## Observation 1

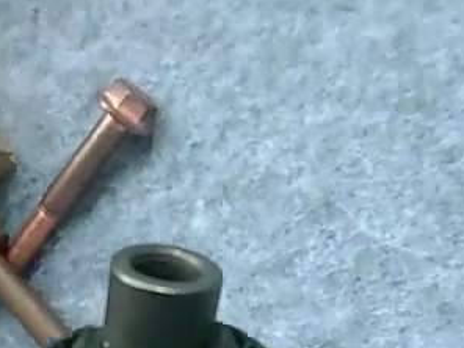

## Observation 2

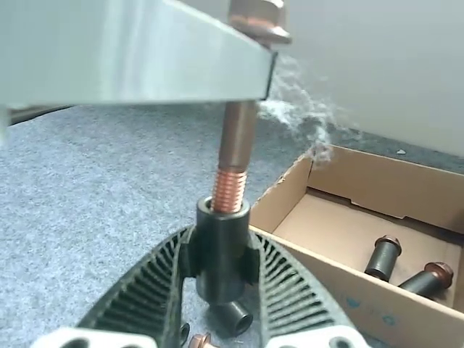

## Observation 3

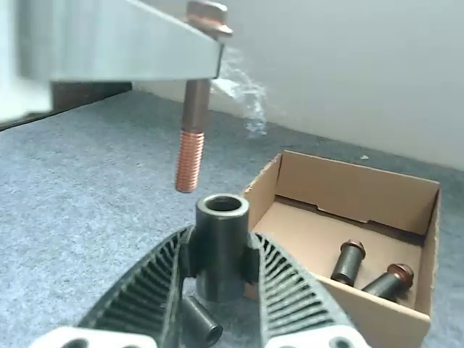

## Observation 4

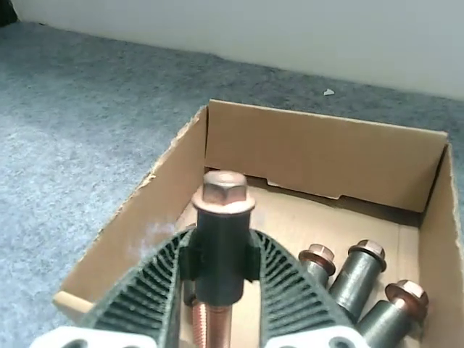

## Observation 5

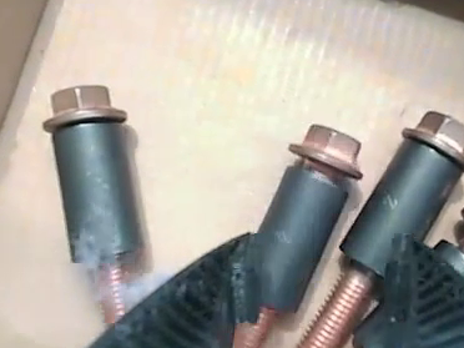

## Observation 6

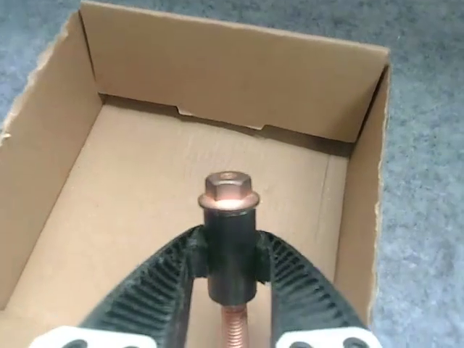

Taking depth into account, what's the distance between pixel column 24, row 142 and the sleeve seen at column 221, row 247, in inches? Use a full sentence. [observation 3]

The sleeve seen at column 221, row 247 lies at a distance from pixel column 24, row 142 of about 21.8 inches.

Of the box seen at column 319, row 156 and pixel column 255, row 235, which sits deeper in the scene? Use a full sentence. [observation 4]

In terms of distance to the camera, between the box seen at column 319, row 156 and pixel column 255, row 235 the larger belongs to the box seen at column 319, row 156.

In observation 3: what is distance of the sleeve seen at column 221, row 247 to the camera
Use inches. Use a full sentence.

The sleeve seen at column 221, row 247 sits 4.3 inches from the camera.

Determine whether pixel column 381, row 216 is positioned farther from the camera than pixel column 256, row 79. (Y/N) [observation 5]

N

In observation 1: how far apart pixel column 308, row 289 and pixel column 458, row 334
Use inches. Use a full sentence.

From pixel column 308, row 289 to pixel column 458, row 334 it is 1.6 inches.

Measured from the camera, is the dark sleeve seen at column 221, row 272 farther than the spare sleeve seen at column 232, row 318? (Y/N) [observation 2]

N

